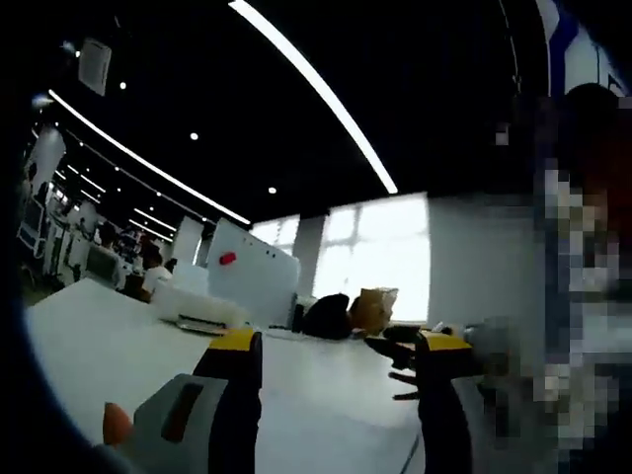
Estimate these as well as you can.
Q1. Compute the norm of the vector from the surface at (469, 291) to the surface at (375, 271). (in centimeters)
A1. approx 137.1 cm

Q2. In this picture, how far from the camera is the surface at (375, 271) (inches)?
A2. About 116.9 in from the camera.

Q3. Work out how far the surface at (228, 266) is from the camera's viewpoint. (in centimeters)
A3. About 121.6 cm.

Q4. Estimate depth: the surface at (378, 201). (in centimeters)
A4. Somewhere near 337.8 cm.

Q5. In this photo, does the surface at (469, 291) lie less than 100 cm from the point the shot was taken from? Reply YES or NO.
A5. NO

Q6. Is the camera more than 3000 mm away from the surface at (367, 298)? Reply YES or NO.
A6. NO

